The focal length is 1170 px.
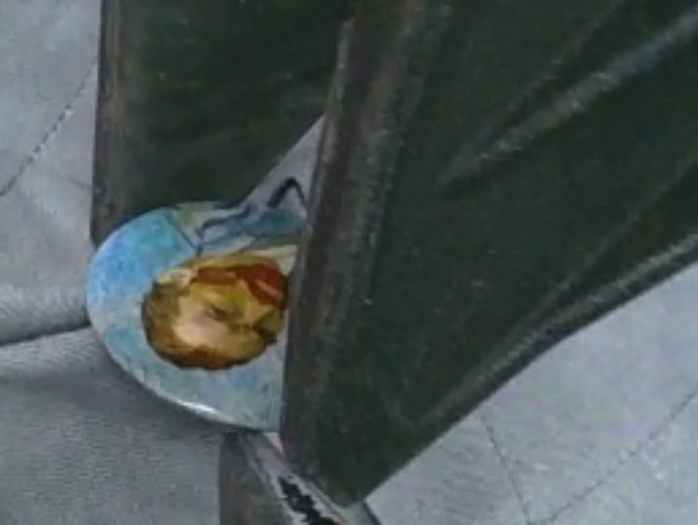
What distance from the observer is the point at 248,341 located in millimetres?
153

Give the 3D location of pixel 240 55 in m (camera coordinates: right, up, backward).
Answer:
(-0.016, 0.029, -0.166)

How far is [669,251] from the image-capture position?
12.5 centimetres

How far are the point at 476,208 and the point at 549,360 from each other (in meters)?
0.108

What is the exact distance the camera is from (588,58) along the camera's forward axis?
0.374 ft

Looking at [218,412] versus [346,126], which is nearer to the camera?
[346,126]

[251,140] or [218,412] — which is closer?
[218,412]

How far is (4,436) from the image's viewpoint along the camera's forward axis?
161 mm

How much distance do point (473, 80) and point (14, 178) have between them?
0.097 metres

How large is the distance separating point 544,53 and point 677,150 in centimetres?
2.2

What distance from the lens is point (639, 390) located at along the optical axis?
0.722 ft

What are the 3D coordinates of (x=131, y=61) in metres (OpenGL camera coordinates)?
(-0.030, 0.027, -0.157)

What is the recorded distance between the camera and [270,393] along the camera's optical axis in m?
0.149

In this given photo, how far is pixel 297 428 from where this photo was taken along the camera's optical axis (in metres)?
0.119

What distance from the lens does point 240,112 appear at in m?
0.169

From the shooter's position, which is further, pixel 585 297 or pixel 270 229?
pixel 270 229

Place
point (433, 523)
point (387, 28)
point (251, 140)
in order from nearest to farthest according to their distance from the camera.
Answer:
point (387, 28) → point (251, 140) → point (433, 523)

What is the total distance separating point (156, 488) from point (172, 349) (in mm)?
30

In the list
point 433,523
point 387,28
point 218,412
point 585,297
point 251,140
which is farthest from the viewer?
point 433,523

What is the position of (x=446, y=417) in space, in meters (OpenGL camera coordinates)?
(0.009, -0.016, -0.124)

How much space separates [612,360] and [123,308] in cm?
10.4

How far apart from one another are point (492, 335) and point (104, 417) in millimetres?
68

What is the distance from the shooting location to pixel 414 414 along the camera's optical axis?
121mm
